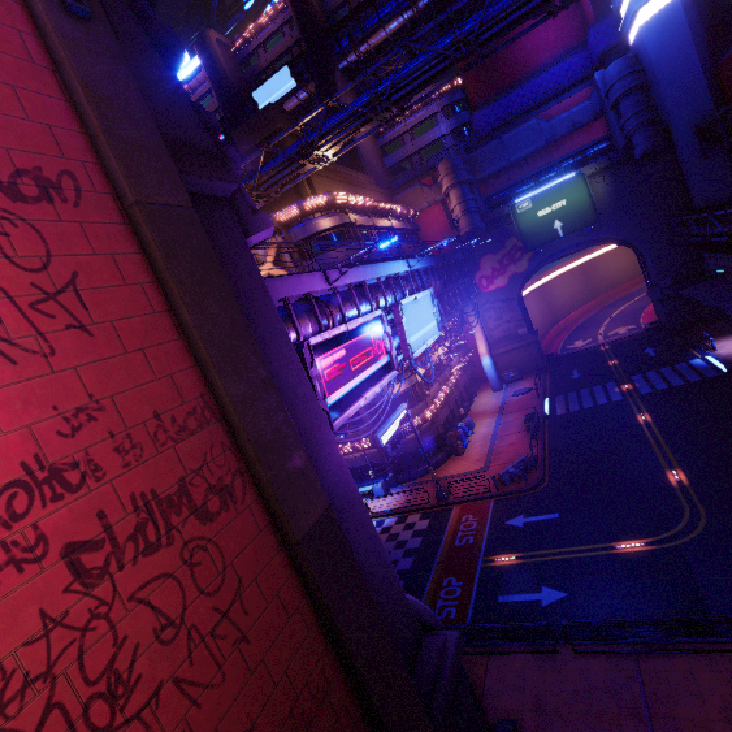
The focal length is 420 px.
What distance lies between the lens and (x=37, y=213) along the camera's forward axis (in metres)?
5.63

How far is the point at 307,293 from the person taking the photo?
1479 cm

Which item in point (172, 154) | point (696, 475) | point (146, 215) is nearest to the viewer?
point (146, 215)

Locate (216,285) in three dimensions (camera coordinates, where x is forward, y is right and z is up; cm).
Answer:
(760, -270, 147)

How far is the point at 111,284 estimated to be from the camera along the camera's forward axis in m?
6.21

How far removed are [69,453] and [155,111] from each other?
850cm

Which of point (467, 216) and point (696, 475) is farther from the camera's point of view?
point (467, 216)

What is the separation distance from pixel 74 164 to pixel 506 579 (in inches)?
840

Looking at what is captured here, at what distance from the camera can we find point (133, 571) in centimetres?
527

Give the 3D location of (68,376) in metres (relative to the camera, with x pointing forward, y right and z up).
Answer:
(5.33, -3.74, -0.13)

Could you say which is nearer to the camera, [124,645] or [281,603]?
[124,645]

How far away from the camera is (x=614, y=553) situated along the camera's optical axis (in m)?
18.0

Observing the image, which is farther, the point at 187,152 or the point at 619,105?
the point at 619,105

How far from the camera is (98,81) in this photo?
22.2ft

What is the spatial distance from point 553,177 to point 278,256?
32.3 m

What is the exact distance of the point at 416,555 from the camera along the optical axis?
24000 millimetres

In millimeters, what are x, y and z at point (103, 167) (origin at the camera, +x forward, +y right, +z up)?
(6710, -4181, 3180)

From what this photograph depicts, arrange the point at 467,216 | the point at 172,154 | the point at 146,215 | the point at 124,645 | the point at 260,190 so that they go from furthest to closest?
the point at 467,216 > the point at 260,190 > the point at 172,154 > the point at 146,215 > the point at 124,645

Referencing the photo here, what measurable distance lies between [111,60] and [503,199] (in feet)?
153

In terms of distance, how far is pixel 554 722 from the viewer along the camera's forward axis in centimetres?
1264

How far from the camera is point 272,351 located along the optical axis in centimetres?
1020

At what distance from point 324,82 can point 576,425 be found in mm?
46674

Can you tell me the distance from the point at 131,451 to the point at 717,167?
1912 inches
